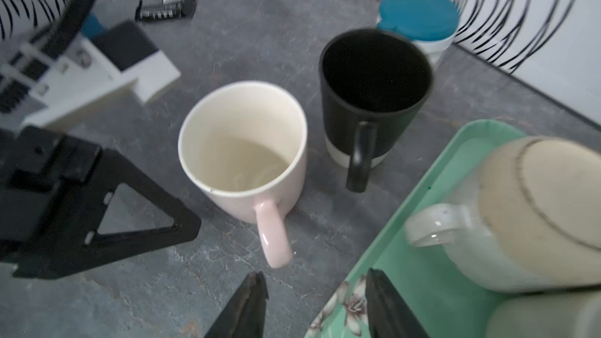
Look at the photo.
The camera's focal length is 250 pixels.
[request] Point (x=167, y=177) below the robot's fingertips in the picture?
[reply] No
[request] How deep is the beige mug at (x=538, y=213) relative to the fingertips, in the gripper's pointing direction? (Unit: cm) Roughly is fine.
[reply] 5 cm
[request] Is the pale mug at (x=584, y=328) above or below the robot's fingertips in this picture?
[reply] Below
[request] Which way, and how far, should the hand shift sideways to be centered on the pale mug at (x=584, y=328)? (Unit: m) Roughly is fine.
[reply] Right: 0.13 m
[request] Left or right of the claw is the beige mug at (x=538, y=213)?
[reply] Right
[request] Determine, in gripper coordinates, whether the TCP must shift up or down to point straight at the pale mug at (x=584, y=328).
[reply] Down
